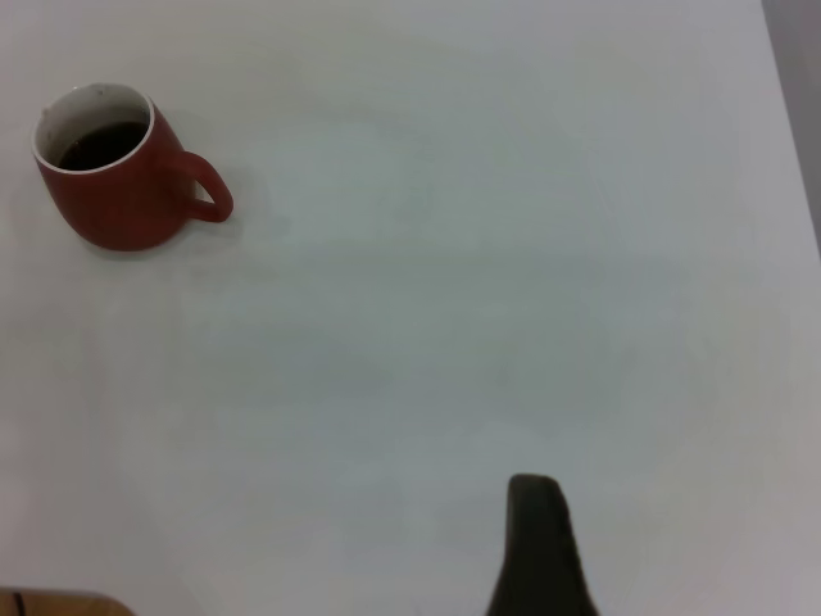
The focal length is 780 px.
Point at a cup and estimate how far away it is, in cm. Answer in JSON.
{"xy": [122, 191], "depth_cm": 51.4}
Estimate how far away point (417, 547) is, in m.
0.463
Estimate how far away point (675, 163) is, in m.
0.605
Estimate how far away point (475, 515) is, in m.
0.472
